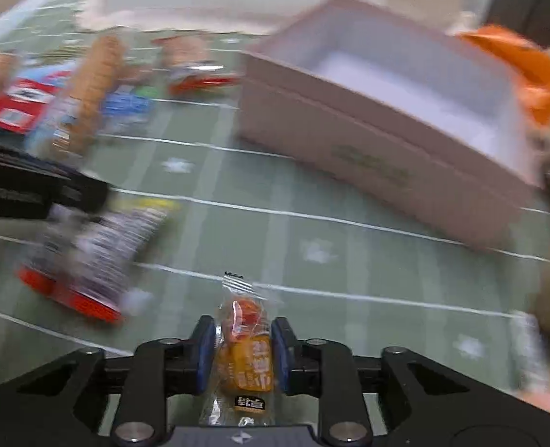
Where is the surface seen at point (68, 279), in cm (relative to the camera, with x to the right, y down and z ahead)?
(-10.3, 2.8, 15.9)

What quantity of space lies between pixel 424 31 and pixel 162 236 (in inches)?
12.30

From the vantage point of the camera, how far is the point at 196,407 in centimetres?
13.5

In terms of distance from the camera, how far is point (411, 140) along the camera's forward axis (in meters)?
0.197

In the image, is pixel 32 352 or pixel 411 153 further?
pixel 411 153

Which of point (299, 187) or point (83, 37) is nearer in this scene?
point (299, 187)

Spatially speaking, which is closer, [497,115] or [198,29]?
[497,115]

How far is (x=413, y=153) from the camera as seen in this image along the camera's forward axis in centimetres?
20.0

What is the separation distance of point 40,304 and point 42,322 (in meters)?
0.011

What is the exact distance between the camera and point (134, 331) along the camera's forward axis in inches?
6.37

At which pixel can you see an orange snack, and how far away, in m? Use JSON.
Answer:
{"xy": [245, 352], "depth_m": 0.117}

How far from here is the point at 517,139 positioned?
0.757 ft

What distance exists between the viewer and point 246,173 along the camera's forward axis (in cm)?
23.5

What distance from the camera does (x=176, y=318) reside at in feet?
0.555

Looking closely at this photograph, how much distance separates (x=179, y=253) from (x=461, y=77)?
32.1 cm

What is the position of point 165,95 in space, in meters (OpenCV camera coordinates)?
(-0.090, -0.109, 0.280)

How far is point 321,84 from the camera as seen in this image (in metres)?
0.197

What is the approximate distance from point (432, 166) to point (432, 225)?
0.151 feet
